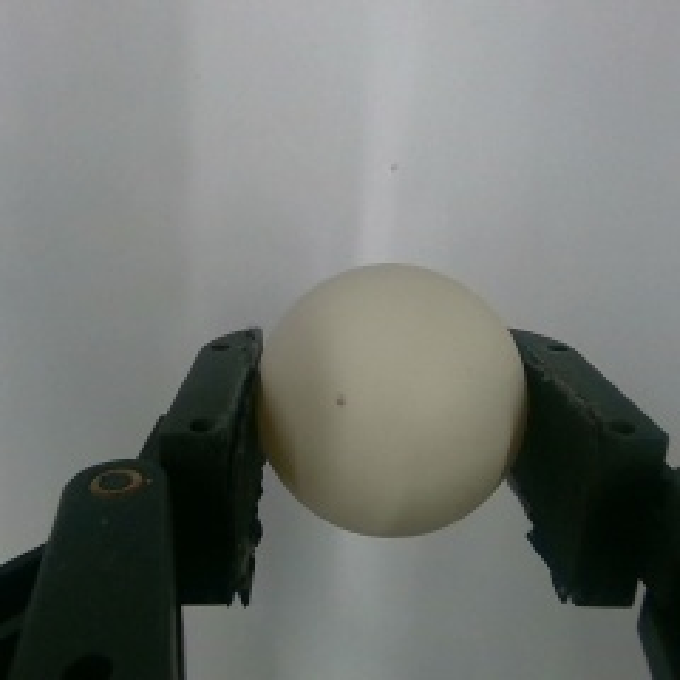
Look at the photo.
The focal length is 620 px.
### Tell me the width of the white ball in the real world. Give it in millimetres. Roughly is fine. Answer in JSON.
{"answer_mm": 35}

### Camera distance of the white ball? Give it in millimetres. Roughly is fine. Answer in JSON.
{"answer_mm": 72}

